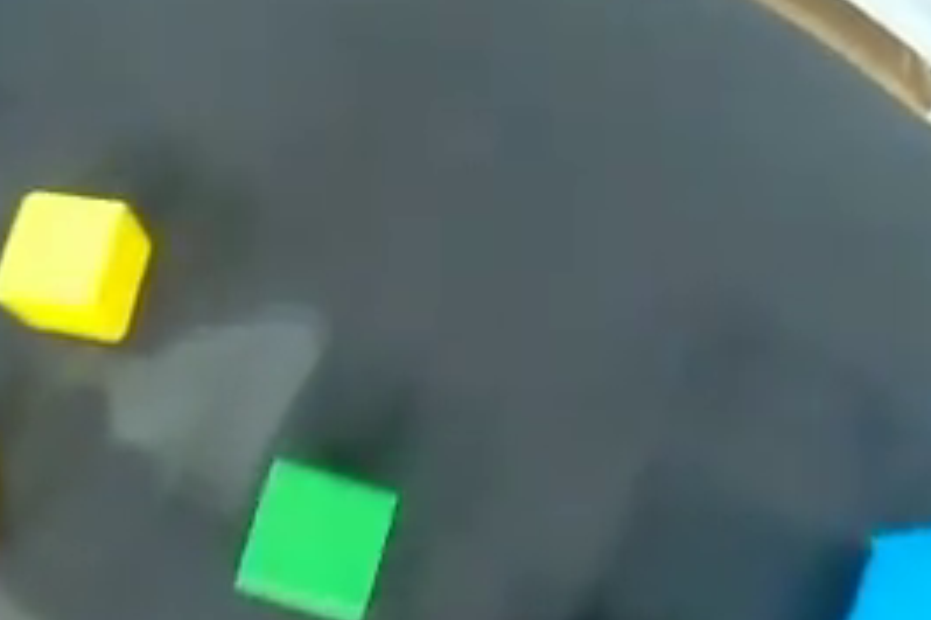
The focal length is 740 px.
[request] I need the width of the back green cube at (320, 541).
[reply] 2.9 centimetres.
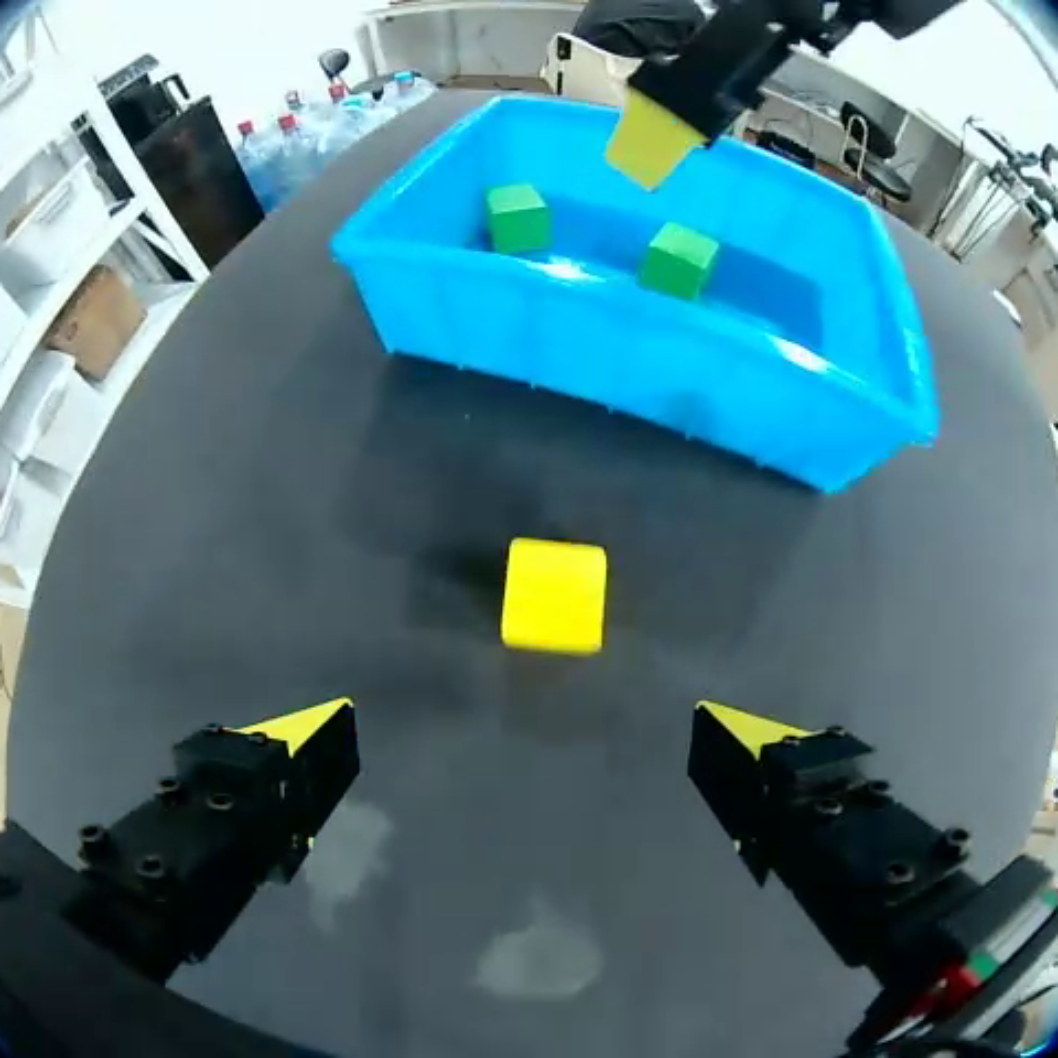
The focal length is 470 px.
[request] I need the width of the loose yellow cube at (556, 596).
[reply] 3.0 centimetres.
